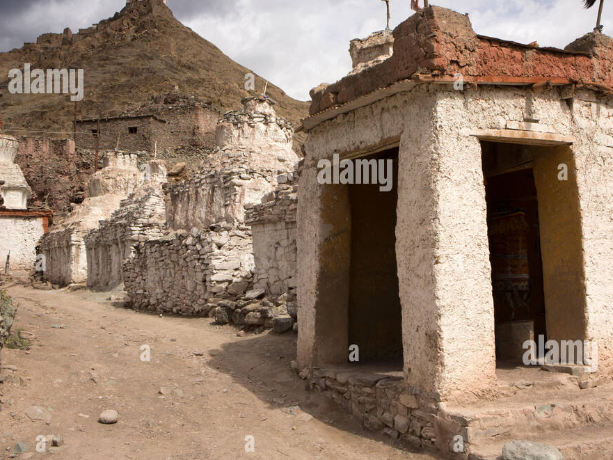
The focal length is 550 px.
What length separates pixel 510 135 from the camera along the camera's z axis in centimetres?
539

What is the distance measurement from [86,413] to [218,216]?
8128mm

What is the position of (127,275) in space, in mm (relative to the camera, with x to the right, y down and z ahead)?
(-4954, 1245, 16033)

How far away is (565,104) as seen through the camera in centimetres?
574

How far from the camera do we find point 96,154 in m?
38.1

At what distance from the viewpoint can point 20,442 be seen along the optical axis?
5.58 meters

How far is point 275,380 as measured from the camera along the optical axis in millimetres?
7556

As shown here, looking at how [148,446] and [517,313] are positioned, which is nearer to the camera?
[148,446]

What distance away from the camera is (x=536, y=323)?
304 inches

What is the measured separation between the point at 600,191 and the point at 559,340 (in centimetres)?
168

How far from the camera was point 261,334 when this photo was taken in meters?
10.1

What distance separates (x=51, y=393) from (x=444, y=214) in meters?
5.05

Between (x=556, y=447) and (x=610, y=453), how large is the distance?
0.55m

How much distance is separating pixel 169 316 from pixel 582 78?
411 inches

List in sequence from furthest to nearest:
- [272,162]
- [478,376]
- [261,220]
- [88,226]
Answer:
[88,226]
[272,162]
[261,220]
[478,376]

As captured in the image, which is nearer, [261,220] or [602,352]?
[602,352]

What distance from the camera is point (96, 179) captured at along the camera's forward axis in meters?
27.8

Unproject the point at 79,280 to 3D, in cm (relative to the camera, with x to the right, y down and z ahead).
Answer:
(-869, 193, 2232)

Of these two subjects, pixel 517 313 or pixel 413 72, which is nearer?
pixel 413 72

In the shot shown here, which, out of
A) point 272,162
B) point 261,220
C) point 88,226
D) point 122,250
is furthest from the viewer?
point 88,226

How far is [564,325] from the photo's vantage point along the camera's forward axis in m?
5.74

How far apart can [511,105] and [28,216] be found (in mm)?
26352

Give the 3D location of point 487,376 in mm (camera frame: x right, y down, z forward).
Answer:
(1684, 1363, 5078)
